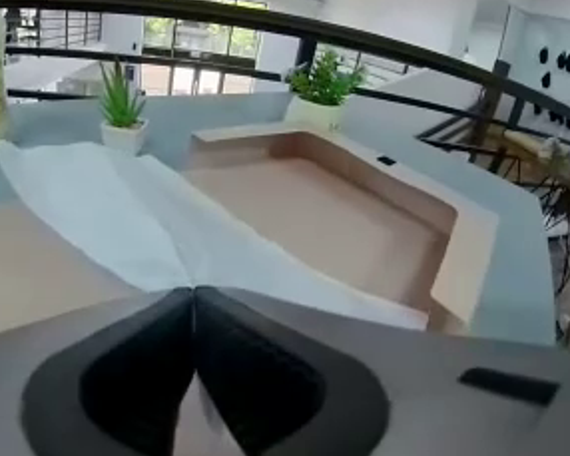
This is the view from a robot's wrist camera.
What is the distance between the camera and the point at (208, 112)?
About 57 cm from the camera.
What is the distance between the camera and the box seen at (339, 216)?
About 35 cm from the camera.
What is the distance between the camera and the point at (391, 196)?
About 40 cm from the camera.
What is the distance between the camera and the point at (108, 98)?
About 30 cm from the camera.
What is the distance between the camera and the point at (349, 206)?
About 37 cm from the camera.
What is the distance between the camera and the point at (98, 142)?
About 36 cm from the camera.
